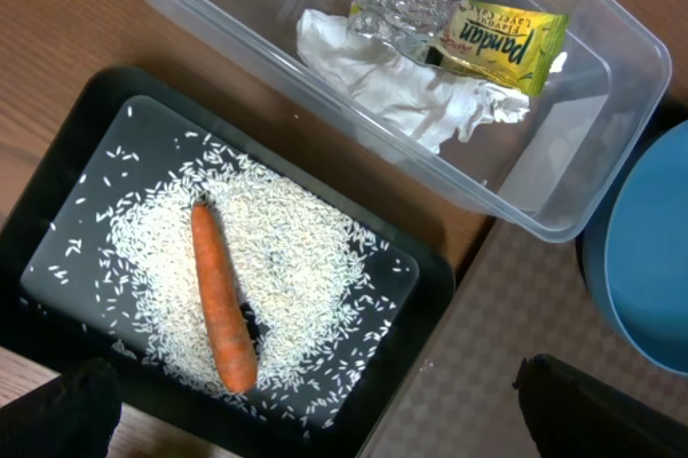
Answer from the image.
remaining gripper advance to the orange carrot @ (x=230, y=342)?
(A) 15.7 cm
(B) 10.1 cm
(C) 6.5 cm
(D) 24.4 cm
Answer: (A) 15.7 cm
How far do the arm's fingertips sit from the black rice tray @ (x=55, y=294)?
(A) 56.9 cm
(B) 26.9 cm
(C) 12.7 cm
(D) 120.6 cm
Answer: (B) 26.9 cm
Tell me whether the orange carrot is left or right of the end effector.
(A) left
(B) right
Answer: (A) left
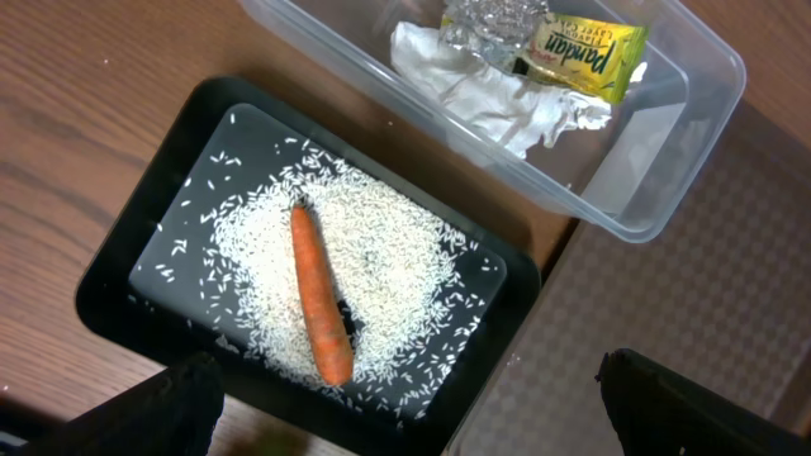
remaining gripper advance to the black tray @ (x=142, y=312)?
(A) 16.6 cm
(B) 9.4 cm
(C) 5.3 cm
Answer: (A) 16.6 cm
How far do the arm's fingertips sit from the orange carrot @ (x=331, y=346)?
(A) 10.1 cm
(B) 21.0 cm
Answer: (B) 21.0 cm
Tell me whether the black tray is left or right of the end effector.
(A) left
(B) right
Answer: (A) left
